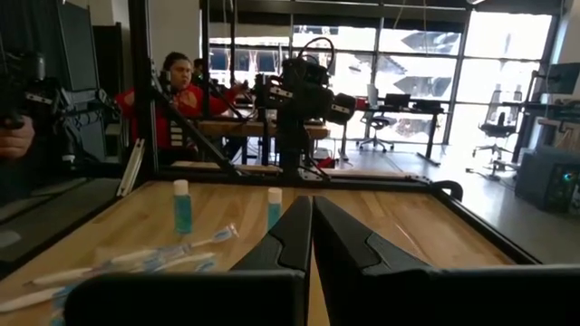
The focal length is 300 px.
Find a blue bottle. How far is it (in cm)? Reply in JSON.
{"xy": [182, 198], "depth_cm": 49.3}
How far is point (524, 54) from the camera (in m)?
3.818
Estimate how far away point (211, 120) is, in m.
1.796
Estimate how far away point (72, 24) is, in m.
2.719
